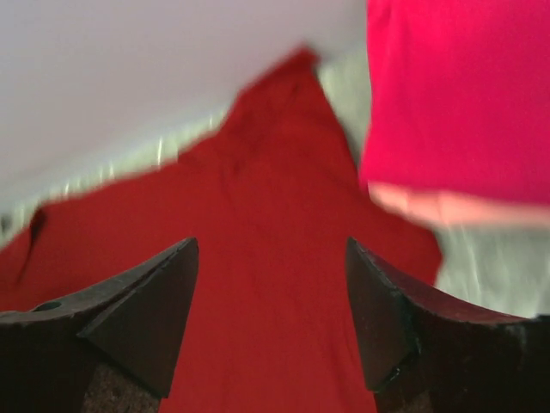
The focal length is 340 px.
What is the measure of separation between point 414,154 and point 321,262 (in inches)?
6.10

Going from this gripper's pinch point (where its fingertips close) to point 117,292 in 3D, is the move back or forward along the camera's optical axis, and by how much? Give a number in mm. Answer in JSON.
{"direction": "back", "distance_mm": 63}

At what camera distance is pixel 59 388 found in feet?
0.202

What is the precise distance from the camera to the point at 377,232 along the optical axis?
352 millimetres

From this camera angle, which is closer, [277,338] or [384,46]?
[384,46]

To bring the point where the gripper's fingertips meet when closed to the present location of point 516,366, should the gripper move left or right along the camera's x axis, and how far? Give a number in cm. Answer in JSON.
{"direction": "right", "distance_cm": 3.6}

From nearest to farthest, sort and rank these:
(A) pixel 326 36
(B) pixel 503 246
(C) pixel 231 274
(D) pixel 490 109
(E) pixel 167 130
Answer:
1. (D) pixel 490 109
2. (B) pixel 503 246
3. (A) pixel 326 36
4. (C) pixel 231 274
5. (E) pixel 167 130

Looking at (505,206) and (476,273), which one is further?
(476,273)

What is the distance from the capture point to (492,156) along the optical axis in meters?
0.253

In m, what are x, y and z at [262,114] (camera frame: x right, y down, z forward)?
(-0.023, -0.108, 0.404)

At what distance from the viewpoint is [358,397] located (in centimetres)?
34.0

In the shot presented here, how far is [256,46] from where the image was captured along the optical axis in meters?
0.344

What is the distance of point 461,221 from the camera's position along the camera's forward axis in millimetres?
295

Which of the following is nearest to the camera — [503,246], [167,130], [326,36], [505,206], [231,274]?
[505,206]

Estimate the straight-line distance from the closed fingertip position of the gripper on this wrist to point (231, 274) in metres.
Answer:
0.267

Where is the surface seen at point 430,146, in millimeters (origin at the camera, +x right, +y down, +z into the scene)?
(119, -47, 269)

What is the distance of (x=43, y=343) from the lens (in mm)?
54

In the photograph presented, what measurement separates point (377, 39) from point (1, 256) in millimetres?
629

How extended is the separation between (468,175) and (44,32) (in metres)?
0.350

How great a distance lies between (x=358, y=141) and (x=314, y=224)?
0.340 feet

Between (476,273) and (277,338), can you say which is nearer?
(476,273)

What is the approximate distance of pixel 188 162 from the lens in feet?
1.429

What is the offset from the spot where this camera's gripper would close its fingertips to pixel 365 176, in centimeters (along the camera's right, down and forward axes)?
(7.8, -4.3, 14.4)

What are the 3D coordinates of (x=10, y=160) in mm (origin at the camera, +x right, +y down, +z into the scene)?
(-347, -57, 427)

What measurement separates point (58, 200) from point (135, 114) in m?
0.220

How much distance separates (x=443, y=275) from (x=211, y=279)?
258mm

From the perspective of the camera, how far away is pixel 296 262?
1.239 ft
